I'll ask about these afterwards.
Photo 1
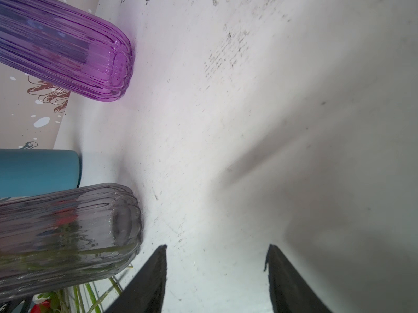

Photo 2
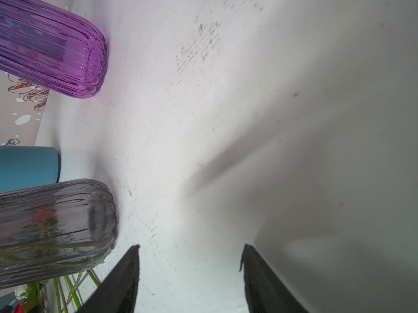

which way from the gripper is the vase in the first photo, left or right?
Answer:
left
